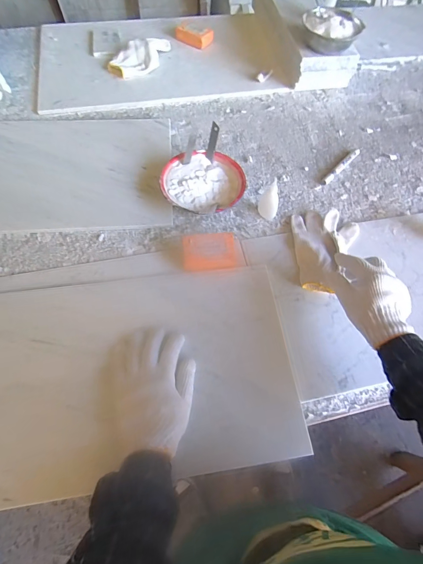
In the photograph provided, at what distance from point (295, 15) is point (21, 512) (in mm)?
1705

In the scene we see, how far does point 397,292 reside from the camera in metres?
0.419

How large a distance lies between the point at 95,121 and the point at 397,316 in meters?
0.735

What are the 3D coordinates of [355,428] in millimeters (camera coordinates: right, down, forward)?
(562, 573, 1172)

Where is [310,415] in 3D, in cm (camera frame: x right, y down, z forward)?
(15.2, 20.4, 45.7)

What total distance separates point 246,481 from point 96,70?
1.360 m

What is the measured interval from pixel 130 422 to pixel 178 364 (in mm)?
99

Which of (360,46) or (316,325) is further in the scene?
(360,46)

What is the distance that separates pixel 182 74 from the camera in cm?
79.7

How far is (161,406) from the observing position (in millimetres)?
396

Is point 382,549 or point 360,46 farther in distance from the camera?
point 360,46

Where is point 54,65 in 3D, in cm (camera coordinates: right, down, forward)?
(-40.7, -56.3, 77.7)

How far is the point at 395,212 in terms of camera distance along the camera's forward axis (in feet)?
2.087

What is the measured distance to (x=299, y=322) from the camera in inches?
20.13

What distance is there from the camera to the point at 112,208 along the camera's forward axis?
604 mm

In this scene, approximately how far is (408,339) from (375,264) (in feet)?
0.397

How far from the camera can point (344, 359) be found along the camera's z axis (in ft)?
1.619

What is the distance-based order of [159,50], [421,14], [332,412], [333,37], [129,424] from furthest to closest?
[421,14]
[159,50]
[333,37]
[332,412]
[129,424]

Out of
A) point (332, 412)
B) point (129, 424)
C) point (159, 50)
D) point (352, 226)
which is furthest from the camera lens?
point (159, 50)

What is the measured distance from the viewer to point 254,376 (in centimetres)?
46.6

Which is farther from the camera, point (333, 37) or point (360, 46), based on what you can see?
point (360, 46)

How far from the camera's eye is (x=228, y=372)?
463 mm

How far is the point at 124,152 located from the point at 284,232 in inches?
15.22
